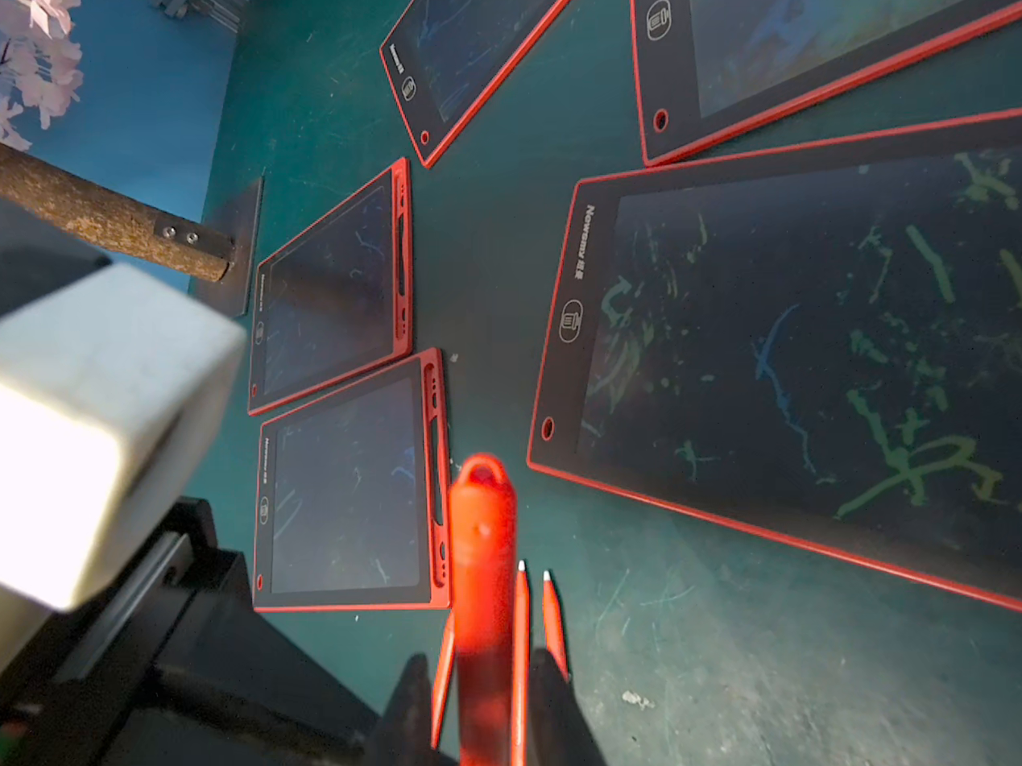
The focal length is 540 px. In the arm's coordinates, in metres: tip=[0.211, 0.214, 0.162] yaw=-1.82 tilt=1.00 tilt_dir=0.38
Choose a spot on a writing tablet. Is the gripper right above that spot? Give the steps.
Writing tablet: at (887, 350)
Where the gripper would land: (470, 692)
Gap right in the image: about 0.057 m
Gap up in the image: about 0.086 m
Image right, in the arm's axes = (cos(yaw), sin(yaw)) = (cos(-1.82), sin(-1.82)) = (-0.247, -0.969)
Image up, in the arm's axes = (-sin(yaw), cos(yaw)) = (0.969, -0.247)
Move = gap right * image right + gap up * image up = 0.057 * (-0.247, -0.969) + 0.086 * (0.969, -0.247) = (0.069, -0.076) m
Target = tip + move = (0.211, 0.214) + (0.069, -0.076) = (0.280, 0.138) m
Length of the move = sqrt(0.069^2 + (-0.076)^2) = 0.103 m
Lined up (within 0.02 m)? 0.103 >= 0.02, so no
